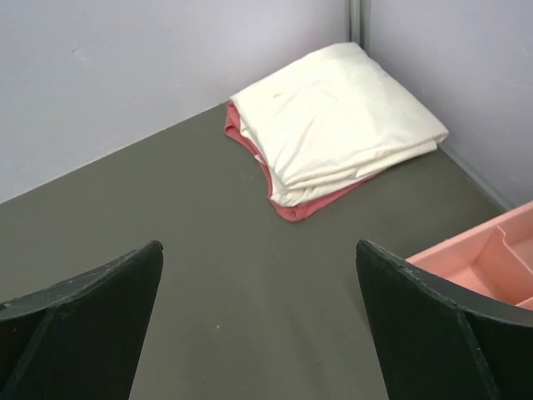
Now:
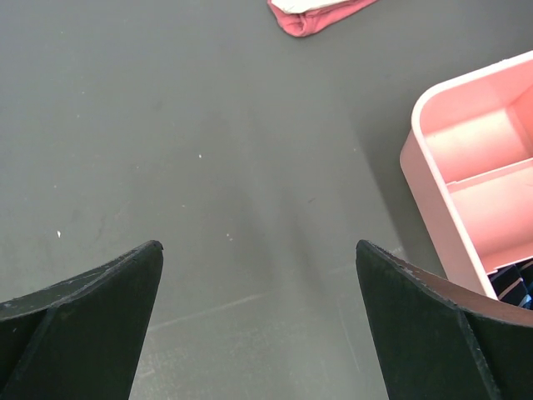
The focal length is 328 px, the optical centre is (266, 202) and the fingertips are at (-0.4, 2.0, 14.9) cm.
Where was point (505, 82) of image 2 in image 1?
[465, 247]
